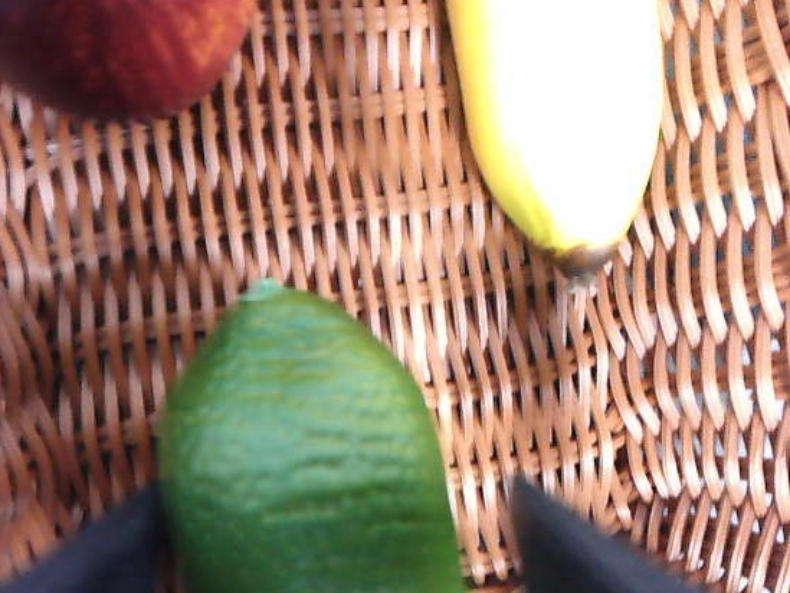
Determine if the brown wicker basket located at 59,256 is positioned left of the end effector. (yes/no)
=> Yes
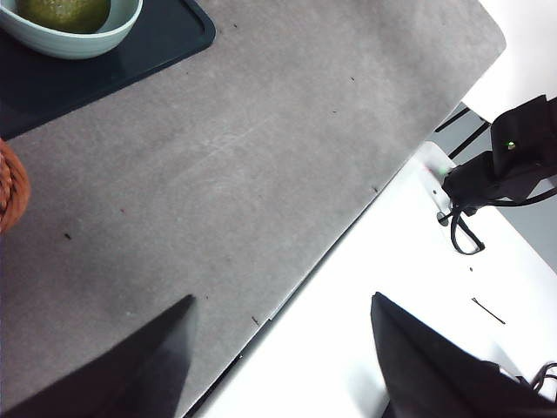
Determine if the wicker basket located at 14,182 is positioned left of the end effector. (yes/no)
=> Yes
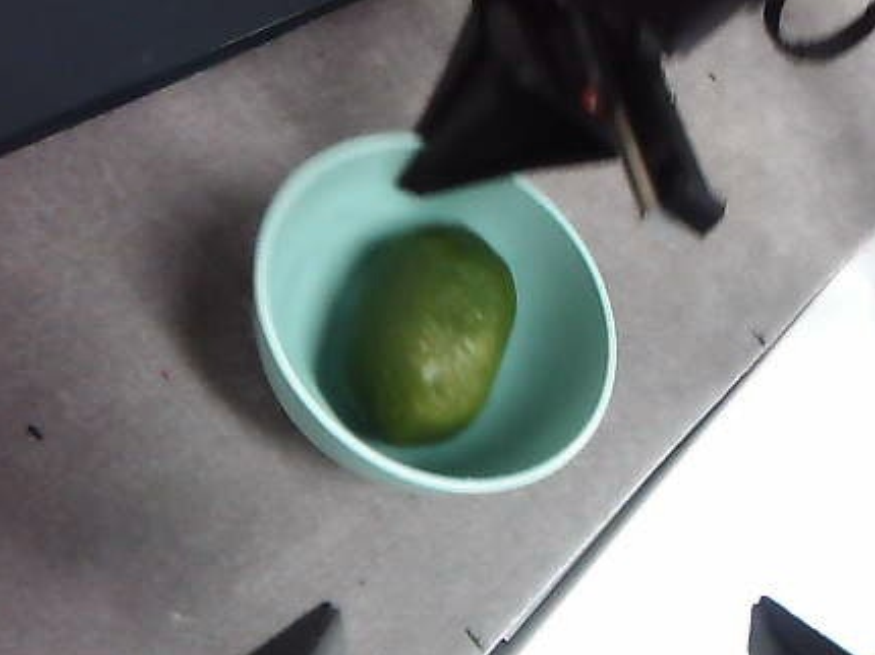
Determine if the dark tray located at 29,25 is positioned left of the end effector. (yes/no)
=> Yes
